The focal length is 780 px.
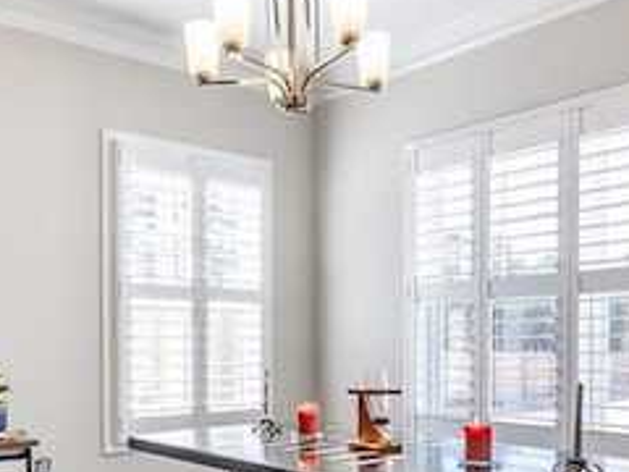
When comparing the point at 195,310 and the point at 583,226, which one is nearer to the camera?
the point at 583,226

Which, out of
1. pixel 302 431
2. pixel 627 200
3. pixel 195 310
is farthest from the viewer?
pixel 195 310

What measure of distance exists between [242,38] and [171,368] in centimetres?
241

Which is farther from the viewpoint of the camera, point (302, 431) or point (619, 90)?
point (619, 90)

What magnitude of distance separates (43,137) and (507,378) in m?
2.74

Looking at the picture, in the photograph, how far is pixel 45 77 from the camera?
4210 mm

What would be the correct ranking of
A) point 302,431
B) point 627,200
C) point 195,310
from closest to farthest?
1. point 302,431
2. point 627,200
3. point 195,310

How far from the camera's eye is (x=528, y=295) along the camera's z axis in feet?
13.2

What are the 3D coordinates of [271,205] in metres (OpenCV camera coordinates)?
(-0.28, -0.17, 5.07)

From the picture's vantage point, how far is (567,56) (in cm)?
404

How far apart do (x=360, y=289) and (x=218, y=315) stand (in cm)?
93

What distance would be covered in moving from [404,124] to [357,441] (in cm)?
252

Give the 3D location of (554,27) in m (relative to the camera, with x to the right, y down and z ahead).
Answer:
(1.18, -1.00, 4.11)

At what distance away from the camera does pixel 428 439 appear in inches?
124

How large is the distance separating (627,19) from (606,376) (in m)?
1.64

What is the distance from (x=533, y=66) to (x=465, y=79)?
43 centimetres

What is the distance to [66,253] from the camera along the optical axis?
163 inches

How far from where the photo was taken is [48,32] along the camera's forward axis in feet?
13.9

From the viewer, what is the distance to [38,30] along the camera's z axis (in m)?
4.19

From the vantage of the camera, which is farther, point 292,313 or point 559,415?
point 292,313

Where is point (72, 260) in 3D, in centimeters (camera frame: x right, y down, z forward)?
(-131, 15, 416)

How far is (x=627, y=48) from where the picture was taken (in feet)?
12.5

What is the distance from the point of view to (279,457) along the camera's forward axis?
2.56 metres
